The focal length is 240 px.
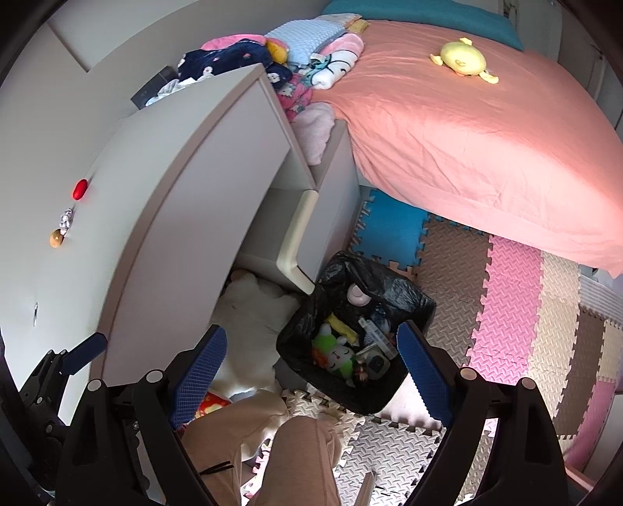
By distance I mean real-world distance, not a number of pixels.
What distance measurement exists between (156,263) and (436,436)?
906mm

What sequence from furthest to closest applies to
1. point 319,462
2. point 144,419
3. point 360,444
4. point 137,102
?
point 360,444 → point 137,102 → point 319,462 → point 144,419

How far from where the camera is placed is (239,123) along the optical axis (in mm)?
265

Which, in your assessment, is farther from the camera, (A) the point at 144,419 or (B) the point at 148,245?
(B) the point at 148,245

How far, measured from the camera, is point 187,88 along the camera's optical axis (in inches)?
11.99

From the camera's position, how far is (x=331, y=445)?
369mm

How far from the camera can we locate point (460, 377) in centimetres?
6.5

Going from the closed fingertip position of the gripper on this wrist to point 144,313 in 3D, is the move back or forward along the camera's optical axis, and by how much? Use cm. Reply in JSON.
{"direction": "forward", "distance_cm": 7.9}

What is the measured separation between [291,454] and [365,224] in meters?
0.823

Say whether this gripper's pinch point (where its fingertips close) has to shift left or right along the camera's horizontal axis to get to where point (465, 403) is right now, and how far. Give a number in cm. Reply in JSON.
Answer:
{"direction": "right", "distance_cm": 4.7}

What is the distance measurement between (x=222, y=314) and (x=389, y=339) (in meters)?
0.528

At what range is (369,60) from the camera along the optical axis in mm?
639

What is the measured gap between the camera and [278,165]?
1.256 feet

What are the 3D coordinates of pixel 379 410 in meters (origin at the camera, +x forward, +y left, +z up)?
(0.483, -0.168, -0.361)

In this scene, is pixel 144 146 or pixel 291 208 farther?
pixel 291 208

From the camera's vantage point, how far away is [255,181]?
0.340 m

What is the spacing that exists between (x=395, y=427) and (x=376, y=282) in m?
0.508

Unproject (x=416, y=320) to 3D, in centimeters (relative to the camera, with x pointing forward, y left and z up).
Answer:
(59.5, -29.0, -16.1)

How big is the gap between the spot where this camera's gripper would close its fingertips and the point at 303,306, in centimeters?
53.2

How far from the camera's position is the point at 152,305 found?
218mm

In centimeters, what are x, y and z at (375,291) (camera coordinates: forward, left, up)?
(63.9, -17.9, -8.3)

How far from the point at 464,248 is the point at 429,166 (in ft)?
1.196

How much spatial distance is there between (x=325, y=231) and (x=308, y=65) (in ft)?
1.792

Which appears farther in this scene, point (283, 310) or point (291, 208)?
point (283, 310)

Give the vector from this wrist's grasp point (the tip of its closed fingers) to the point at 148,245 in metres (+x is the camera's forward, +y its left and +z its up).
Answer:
(0.071, 0.164, 0.053)

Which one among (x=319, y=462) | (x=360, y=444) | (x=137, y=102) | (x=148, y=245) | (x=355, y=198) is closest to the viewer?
(x=148, y=245)

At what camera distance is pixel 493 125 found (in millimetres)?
432
